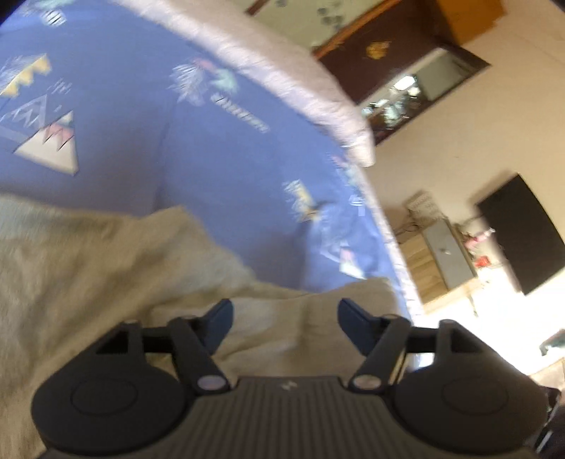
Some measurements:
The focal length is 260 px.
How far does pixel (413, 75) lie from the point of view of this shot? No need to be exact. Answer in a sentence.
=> The camera is 240 cm from pixel (413, 75).
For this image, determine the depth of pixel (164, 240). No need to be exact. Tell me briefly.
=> Maybe 21 cm.
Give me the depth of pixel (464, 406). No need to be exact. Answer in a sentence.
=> It's about 4 cm away.
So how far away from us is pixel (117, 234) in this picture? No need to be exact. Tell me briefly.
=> Around 18 cm.
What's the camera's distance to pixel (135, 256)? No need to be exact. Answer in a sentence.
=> It's roughly 18 cm from the lens.
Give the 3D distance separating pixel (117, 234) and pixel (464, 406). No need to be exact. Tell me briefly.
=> Somewhere around 23 cm.
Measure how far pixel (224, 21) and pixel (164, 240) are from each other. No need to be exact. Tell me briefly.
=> Roughly 94 cm in a straight line.
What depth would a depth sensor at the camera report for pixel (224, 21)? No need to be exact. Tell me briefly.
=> Maybe 68 cm.
